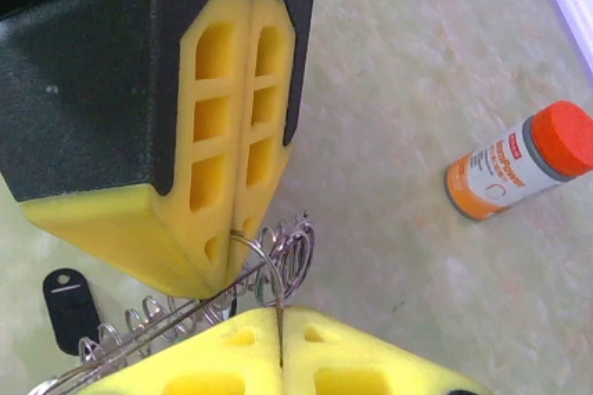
Q1. If the gripper moved left, as seen from its wrist camera, would that carry it toward the bottle at (557, 144)? Answer in JSON.
A1. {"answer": "no"}

Q2. Suppose the bottle at (557, 144) was the goal and the gripper had been traveling to the right as the camera sees it. Has it stopped short or overshot? Answer in JSON.
A2. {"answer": "stopped short"}

